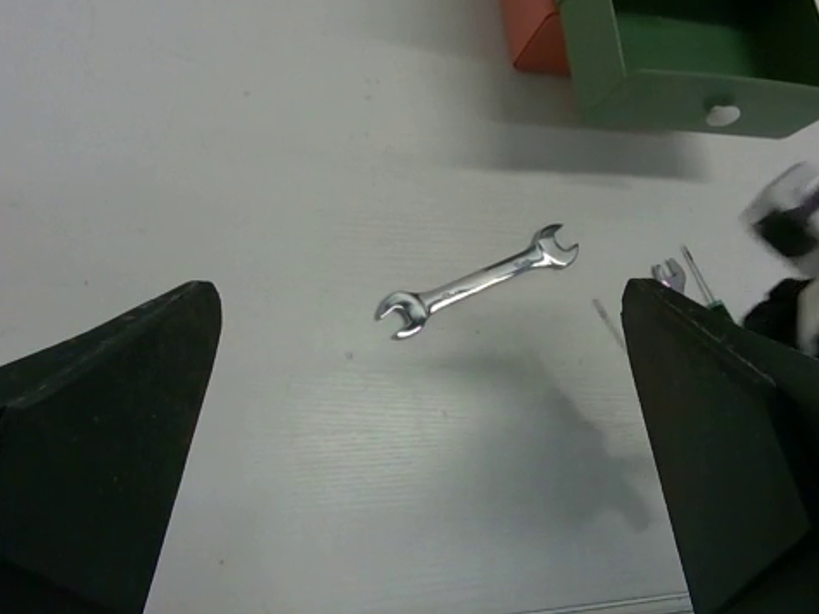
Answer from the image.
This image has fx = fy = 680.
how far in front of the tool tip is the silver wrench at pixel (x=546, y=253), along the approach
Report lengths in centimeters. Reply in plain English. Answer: The approach-axis offset between the TCP and the silver wrench at pixel (x=546, y=253) is 19.6 centimeters.
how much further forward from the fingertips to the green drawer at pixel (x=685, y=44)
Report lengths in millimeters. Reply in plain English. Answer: The approach depth from the fingertips to the green drawer at pixel (x=685, y=44) is about 324 millimeters.
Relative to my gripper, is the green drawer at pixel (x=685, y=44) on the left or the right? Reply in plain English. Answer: The lateral correction needed for the green drawer at pixel (x=685, y=44) is to the right.
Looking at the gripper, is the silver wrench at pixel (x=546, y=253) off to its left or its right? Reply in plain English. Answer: To grasp the silver wrench at pixel (x=546, y=253), the jaws have to slide right.
